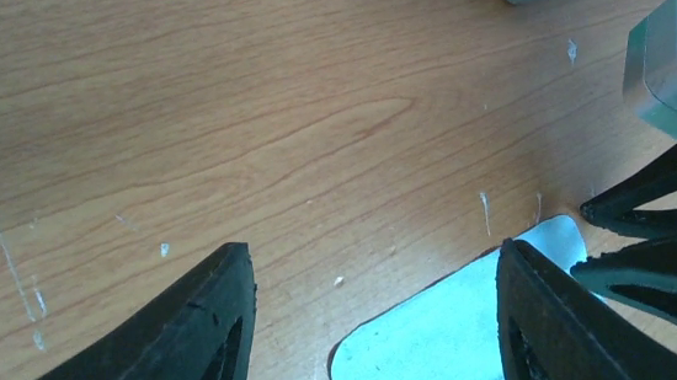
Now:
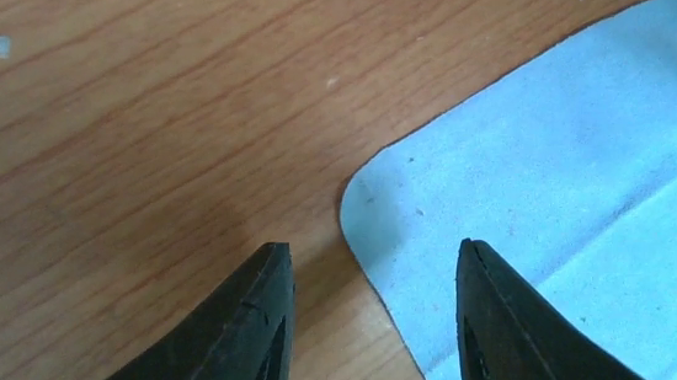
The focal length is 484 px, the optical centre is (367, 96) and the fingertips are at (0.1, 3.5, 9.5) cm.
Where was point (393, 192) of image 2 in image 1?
[363, 353]
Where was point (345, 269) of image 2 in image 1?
out of view
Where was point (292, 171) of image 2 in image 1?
[307, 336]
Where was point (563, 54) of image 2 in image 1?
[473, 270]
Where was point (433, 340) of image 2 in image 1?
out of view
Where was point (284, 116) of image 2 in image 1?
[307, 300]
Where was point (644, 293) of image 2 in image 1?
out of view
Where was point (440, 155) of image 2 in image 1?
[394, 331]
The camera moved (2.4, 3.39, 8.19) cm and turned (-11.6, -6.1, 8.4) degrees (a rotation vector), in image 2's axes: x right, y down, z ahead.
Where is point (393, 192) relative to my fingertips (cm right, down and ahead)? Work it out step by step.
Same point in image 1: (363, 353)
Lens distortion: small
With the camera's turn undone = (363, 353) rotated by (11.6, 6.1, -8.4) degrees = (441, 234)
Parallax in x = 441 - 393 = 48 px
Pixels from centre = 441 - 367 = 74 px
Depth = (focal length * move right - pixels from centre * move ahead) / parallax = (484 * 2.4 - 74 * 8.19) / 48 = (1161.6 - 606.06) / 48 = 555.54 / 48 = 11.6 cm
Right of the camera = (x - centre x) * depth / focal length = (393 - 367) * 11.6 / 484 = 0.6 cm
Down from the camera = (y - centre y) * depth / focal length = (192 - 96) * 11.6 / 484 = 2.3 cm
Offset = (right, down, depth) - fingertips = (0.6, 2.3, 11.6) - (0.1, 3.5, 9.5) = (0.5, -1.2, 2.1) cm
Is that point where the fingertips would close? no
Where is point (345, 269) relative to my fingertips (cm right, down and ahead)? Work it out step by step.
Same point in image 1: out of view, so can't triangulate
Estimated depth: about 10.8 cm
Right of the camera = (x - centre x) * depth / focal length = (345 - 367) * 10.8 / 484 = -0.5 cm
Down from the camera = (y - centre y) * depth / focal length = (269 - 96) * 10.8 / 484 = 3.9 cm
Offset = (right, down, depth) - fingertips = (-0.5, 3.9, 10.8) - (0.1, 3.5, 9.5) = (-0.6, 0.4, 1.3) cm
Is that point where the fingertips would close? maybe
